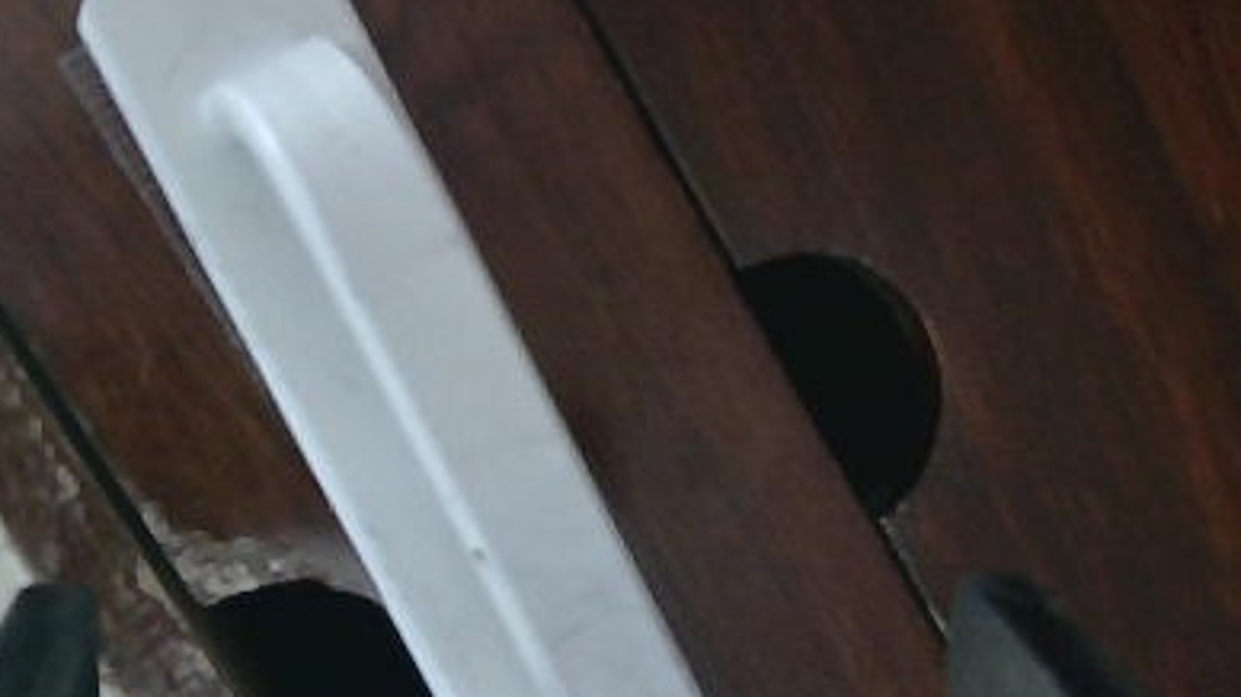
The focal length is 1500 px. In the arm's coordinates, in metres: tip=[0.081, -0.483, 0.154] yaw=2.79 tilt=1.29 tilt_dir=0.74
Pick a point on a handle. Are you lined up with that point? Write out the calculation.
Handle: at (388, 388)
Going straight down, the gripper lands at: (520, 584)
Error right in the image ≈ -0.022 m
Error up in the image ≈ 0.017 m
Image right, in the arm's axes = (cos(yaw), sin(yaw)) = (cos(2.79), sin(2.79)) = (-0.939, 0.344)
Image up, in the arm's axes = (-sin(yaw), cos(yaw)) = (-0.344, -0.939)
Move = error right * image right + error up * image up = -0.022 * (-0.939, 0.344) + 0.017 * (-0.344, -0.939) = (0.015, -0.024) m
Target = tip + move = (0.081, -0.483) + (0.015, -0.024) = (0.096, -0.507) m
Length of the move = sqrt(0.015^2 + (-0.024)^2) = 0.028 m
Lined up (within 0.02 m)? 0.028 >= 0.02, so no
